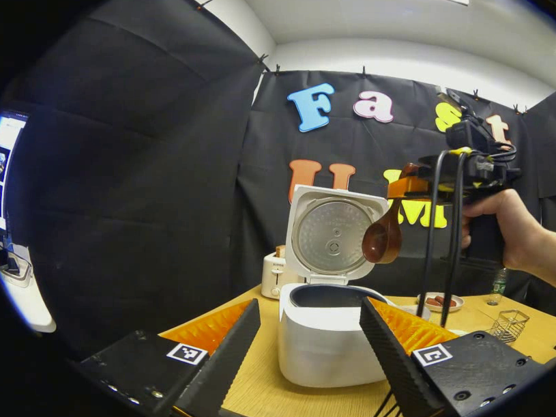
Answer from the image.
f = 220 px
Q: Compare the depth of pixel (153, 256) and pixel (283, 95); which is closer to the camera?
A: pixel (153, 256)
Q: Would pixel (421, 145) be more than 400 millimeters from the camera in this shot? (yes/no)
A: yes
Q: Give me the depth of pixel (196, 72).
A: ~695 millimeters
